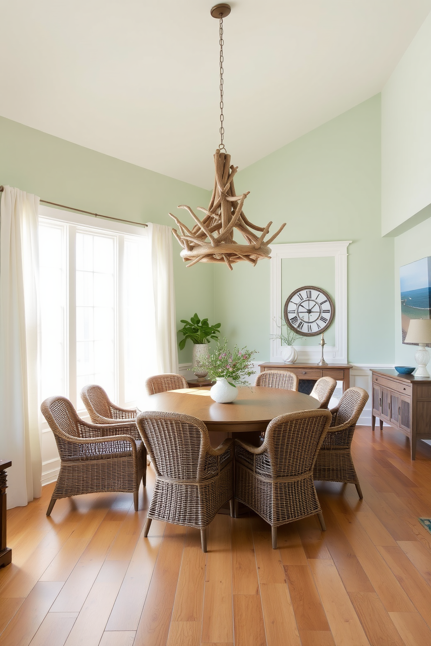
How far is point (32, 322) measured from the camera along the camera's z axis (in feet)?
12.5

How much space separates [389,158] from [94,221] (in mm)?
3872

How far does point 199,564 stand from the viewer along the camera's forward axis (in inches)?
103

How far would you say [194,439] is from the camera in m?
2.69

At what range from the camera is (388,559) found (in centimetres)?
266

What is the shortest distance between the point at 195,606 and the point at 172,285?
3.79 m

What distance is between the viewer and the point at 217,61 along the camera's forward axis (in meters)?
4.13

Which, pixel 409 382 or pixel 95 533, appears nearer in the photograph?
pixel 95 533

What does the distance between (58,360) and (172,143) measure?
280 centimetres

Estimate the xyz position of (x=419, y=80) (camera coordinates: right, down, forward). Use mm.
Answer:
(2157, -2571, 4688)

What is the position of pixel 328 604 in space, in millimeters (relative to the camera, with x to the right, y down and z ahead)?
(567, 1413, 2215)

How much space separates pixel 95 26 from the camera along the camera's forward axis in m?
3.31

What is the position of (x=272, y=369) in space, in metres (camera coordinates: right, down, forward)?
(0.78, 0.63, 6.06)

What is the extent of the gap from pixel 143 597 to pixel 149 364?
3100 millimetres

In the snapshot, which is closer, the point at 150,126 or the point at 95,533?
the point at 95,533

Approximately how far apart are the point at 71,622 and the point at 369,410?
16.5 ft

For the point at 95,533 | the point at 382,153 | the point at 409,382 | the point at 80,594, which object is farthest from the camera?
the point at 382,153

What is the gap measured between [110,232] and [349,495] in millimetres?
3557

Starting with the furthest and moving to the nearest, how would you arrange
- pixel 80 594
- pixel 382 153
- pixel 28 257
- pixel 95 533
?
pixel 382 153 > pixel 28 257 > pixel 95 533 > pixel 80 594

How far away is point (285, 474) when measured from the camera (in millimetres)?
2861

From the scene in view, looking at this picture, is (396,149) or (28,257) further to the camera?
(396,149)

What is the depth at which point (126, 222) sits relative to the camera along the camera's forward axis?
16.6ft

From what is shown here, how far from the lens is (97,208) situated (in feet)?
15.5
